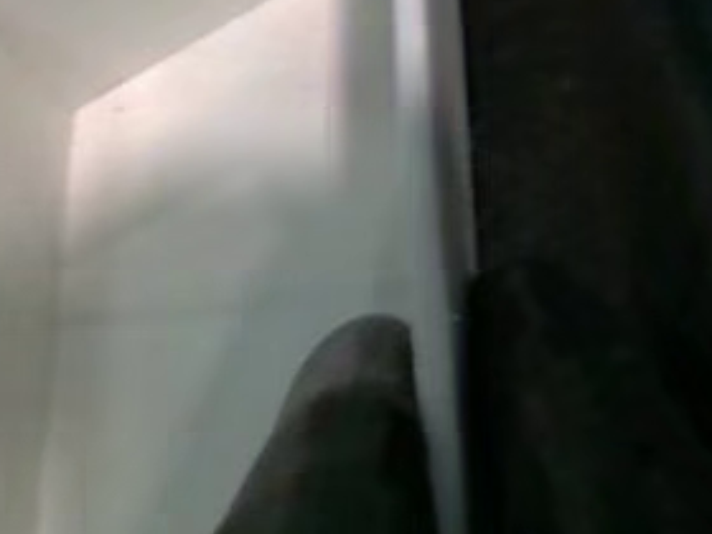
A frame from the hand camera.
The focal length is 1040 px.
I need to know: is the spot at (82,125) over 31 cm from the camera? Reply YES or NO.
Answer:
NO
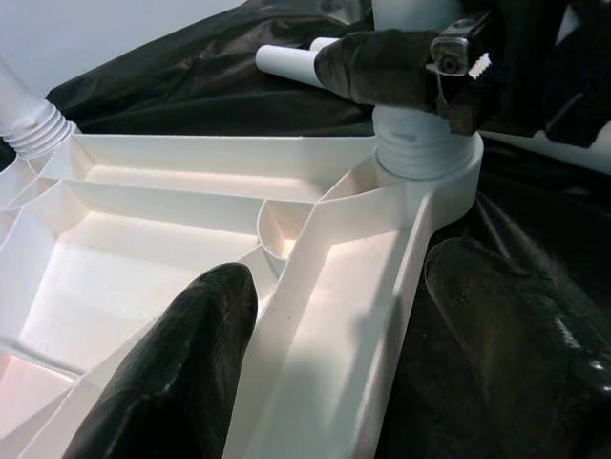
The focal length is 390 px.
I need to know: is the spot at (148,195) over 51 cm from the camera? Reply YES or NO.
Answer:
NO
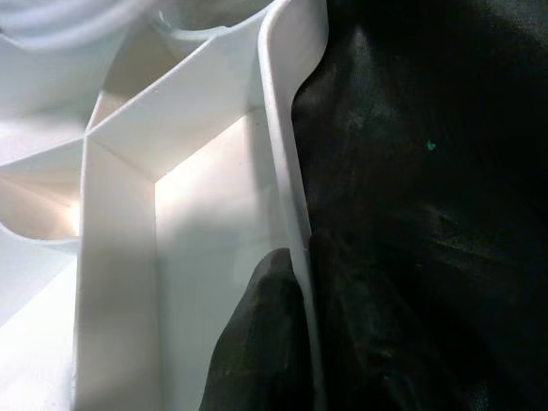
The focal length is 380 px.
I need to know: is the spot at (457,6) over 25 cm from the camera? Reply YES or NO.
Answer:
NO
